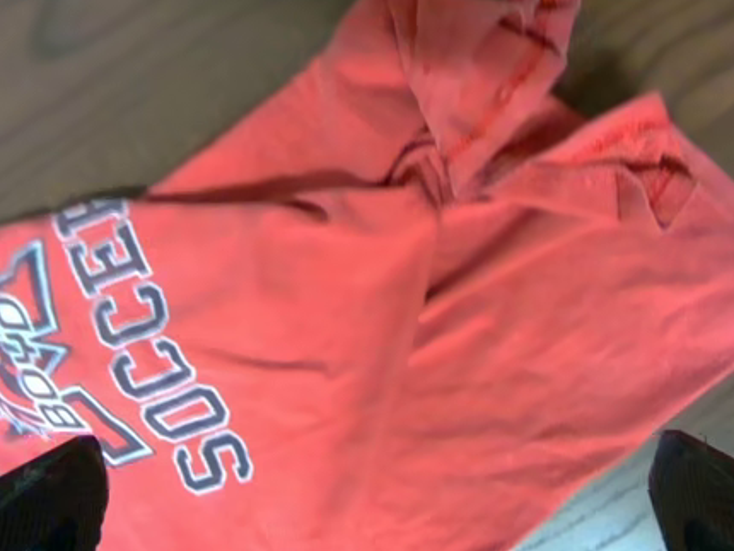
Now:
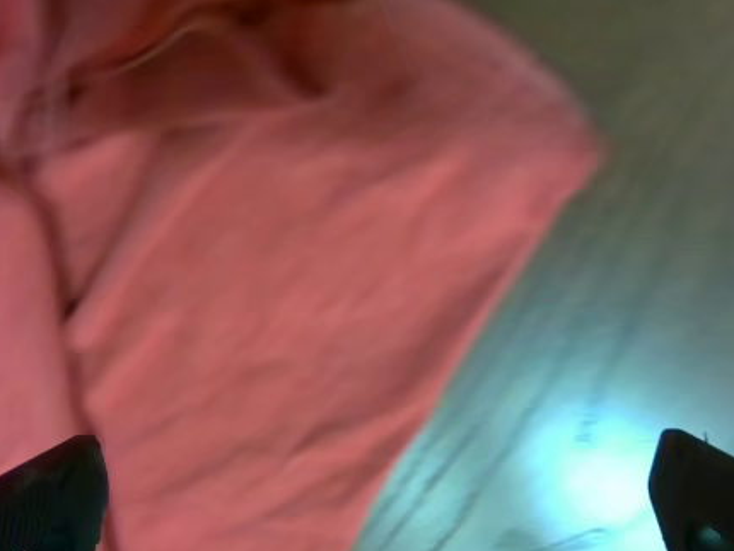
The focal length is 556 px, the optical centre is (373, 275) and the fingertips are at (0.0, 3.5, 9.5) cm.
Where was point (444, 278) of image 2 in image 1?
[679, 359]
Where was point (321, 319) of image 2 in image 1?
[585, 357]
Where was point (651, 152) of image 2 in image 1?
out of view
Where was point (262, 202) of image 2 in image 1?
[579, 271]
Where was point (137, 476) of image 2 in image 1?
[414, 419]
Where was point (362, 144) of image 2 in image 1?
[659, 258]
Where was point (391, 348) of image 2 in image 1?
[626, 392]
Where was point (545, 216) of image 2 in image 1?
out of view
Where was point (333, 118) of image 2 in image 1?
[645, 236]
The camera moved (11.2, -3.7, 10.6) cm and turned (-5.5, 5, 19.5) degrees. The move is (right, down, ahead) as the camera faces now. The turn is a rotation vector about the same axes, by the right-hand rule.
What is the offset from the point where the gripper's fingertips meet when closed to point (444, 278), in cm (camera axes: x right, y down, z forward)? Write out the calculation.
In image 1: (679, 359)
Lens distortion: small
With the camera's turn undone = (679, 359) rotated by (5.5, -5, -19.5) degrees = (620, 210)
Shift in x = 620 - 444 = 176 px
Pixels from centre = 620 - 373 = 247 px
Depth = (focal length * move right - pixels from centre * move ahead) / shift = (556 * 11.2 - 247 * 10.6) / 176 = (6227.2 - 2618.2) / 176 = 3609 / 176 = 20.5 cm
Right of the camera = (x - centre x) * depth / focal length = (444 - 373) * 20.5 / 556 = 2.6 cm
Down from the camera = (y - centre y) * depth / focal length = (278 - 275) * 20.5 / 556 = 0.1 cm
Offset = (right, down, depth) - fingertips = (2.6, 0.1, 20.5) - (0.0, 3.5, 9.5) = (2.6, -3.4, 11.0) cm
If I closed now, would that point be between the fingertips? no
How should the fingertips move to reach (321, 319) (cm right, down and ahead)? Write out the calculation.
In image 1: (585, 357)
Lens distortion: small
With the camera's turn undone = (585, 357) rotated by (5.5, -5, -19.5) degrees = (537, 238)
Shift in x = 537 - 321 = 216 px
Pixels from centre = 537 - 373 = 164 px
Depth = (focal length * move right - pixels from centre * move ahead) / shift = (556 * 11.2 - 164 * 10.6) / 216 = (6227.2 - 1738.4) / 216 = 4488.8 / 216 = 20.8 cm
Right of the camera = (x - centre x) * depth / focal length = (321 - 373) * 20.8 / 556 = -1.9 cm
Down from the camera = (y - centre y) * depth / focal length = (319 - 275) * 20.8 / 556 = 1.6 cm
Offset = (right, down, depth) - fingertips = (-1.9, 1.6, 20.8) - (0.0, 3.5, 9.5) = (-1.9, -1.9, 11.3) cm
If I closed now, would that point be between the fingertips? no
